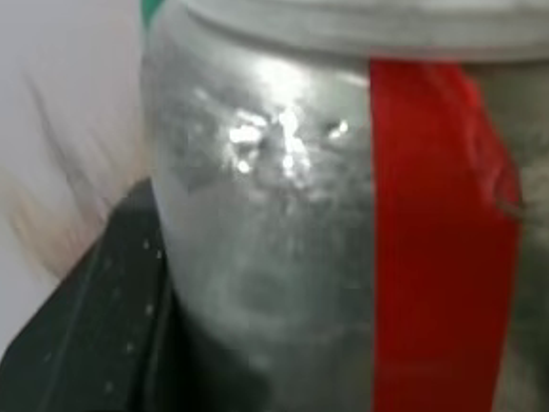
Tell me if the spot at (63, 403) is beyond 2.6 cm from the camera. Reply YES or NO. YES
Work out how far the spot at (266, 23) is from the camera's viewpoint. 5.5 cm
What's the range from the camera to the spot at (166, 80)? 6.2 cm
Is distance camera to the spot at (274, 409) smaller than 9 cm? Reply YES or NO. YES
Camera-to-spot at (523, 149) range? 5.5 cm
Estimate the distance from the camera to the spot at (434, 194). 5.4 cm
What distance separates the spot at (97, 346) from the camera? 6.4 cm
